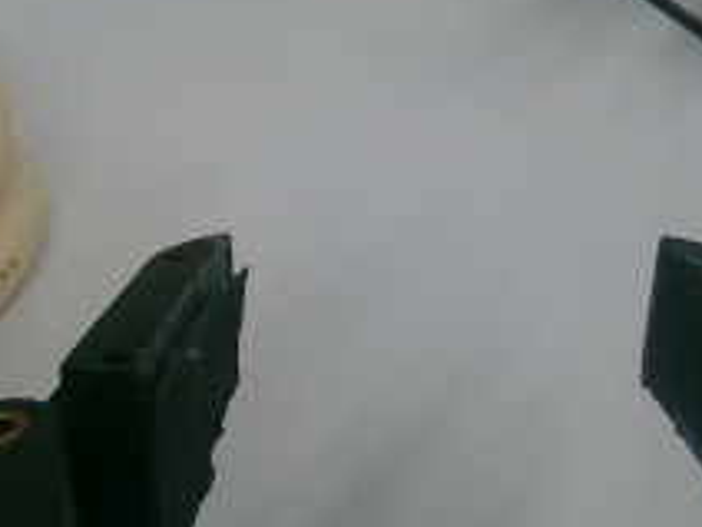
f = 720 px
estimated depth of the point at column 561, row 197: 26.5 cm
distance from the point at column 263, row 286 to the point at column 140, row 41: 13.6 cm
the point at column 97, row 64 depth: 29.1 cm
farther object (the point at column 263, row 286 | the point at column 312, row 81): The point at column 312, row 81
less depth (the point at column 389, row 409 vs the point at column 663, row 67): The point at column 389, row 409
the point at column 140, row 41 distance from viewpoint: 30.3 cm
